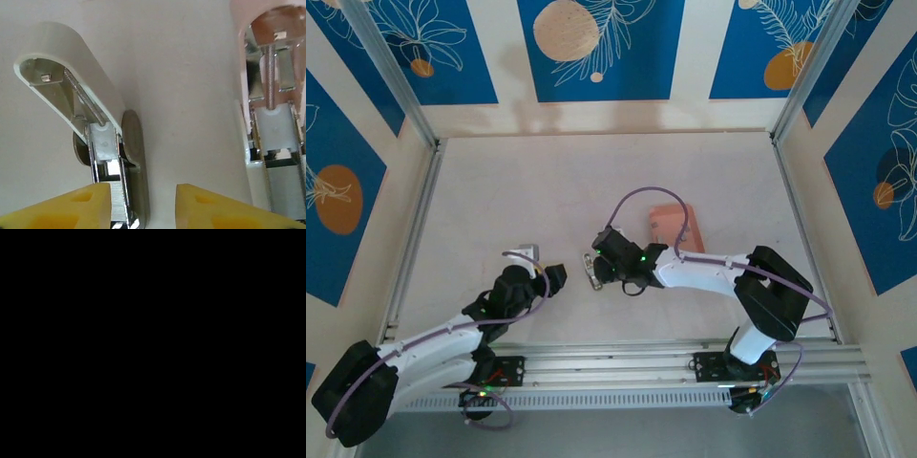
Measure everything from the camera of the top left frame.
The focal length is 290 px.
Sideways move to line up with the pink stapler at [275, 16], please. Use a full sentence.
To be in line with the pink stapler at [275, 16], the fingertips should slide 3.5 centimetres right.
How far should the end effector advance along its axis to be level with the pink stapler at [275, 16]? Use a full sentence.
The along-axis distance from the fingertips to the pink stapler at [275, 16] works out to 0.9 centimetres.
